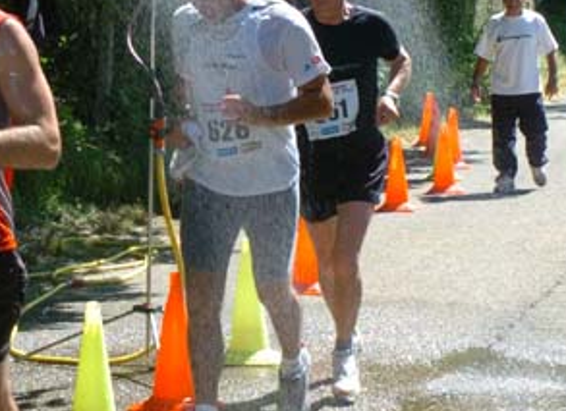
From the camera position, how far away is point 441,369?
28.2 ft

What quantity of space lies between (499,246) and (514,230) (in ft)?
2.58

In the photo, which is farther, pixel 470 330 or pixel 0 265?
pixel 470 330

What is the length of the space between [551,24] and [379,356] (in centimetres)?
3444

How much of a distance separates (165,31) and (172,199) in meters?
2.62

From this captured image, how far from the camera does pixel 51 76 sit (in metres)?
15.5

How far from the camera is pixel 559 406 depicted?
7.78 m

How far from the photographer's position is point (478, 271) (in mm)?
11516

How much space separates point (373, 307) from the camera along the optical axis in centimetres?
1031

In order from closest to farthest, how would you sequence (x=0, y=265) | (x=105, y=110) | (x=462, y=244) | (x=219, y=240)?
(x=0, y=265)
(x=219, y=240)
(x=462, y=244)
(x=105, y=110)

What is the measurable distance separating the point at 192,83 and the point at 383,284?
13.7 feet

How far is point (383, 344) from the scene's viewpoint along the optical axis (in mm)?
9242

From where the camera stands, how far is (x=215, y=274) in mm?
7031

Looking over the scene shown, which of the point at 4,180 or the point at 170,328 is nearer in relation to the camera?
the point at 4,180

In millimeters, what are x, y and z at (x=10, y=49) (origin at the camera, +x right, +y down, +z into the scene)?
(-749, -430, 5134)

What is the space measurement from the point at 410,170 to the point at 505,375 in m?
9.63

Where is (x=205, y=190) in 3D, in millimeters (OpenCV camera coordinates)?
(-293, -59, 7103)

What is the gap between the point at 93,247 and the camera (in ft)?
41.6

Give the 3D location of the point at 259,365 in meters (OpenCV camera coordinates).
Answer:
(-0.11, 0.76, 8.85)

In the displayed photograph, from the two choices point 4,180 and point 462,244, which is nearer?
point 4,180

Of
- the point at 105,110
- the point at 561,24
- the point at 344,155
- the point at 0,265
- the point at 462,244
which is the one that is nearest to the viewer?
the point at 0,265

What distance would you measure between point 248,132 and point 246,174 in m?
0.16

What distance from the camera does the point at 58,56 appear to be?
1567cm
